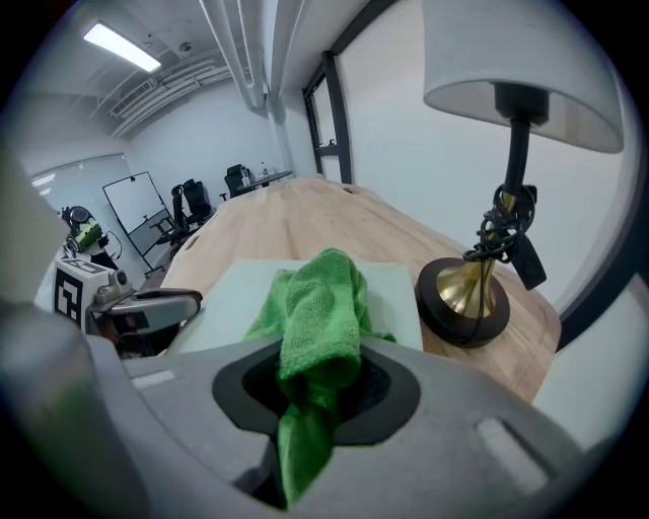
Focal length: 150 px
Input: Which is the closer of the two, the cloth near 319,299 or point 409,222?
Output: cloth near 319,299
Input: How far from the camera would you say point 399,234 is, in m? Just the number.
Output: 0.299
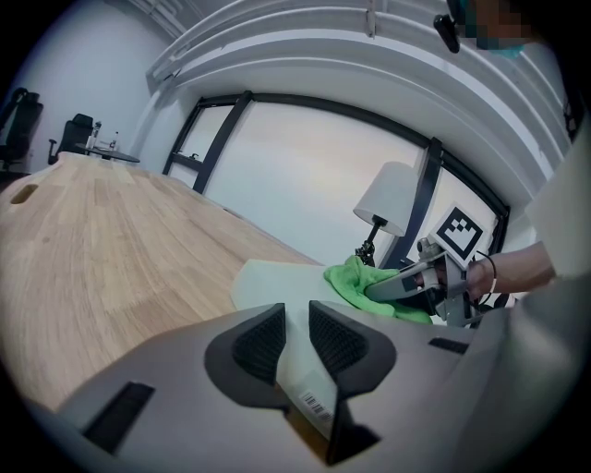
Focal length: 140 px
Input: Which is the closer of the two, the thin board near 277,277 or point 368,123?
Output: thin board near 277,277
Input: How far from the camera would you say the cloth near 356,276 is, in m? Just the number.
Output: 0.205
